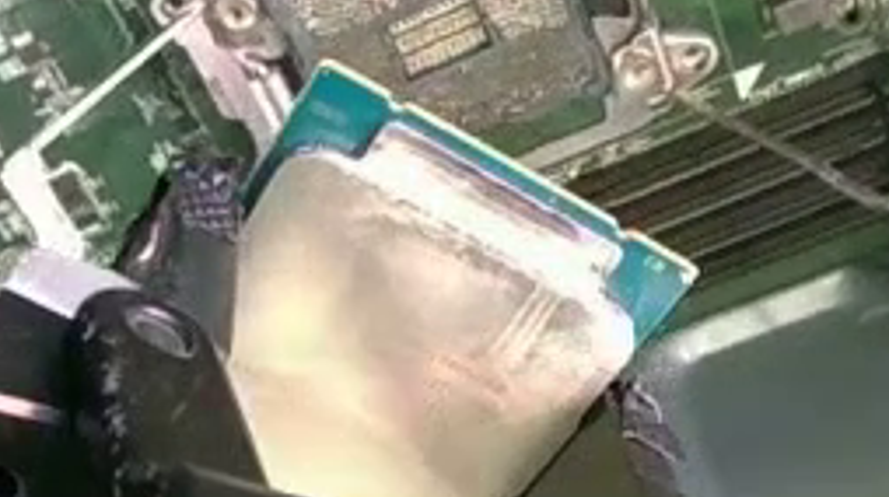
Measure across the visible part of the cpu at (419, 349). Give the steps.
Real size ≈ 4.1 cm
Opposite edges: (240, 246), (568, 435)
Size in pixels = √((568 - 240)² + (435 - 246)²) = 379 px
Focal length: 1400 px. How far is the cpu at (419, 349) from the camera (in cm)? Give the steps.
Distance from the camera = focal length · real size / size in pixels = 1400 · 4.1 / 379 = 15.1 cm
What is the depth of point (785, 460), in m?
0.285
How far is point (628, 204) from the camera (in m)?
0.308
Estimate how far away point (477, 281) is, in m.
0.140
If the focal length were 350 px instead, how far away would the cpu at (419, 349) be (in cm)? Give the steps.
Distance from the camera = focal length · real size / size in pixels = 350 · 4.1 / 379 = 3.8 cm
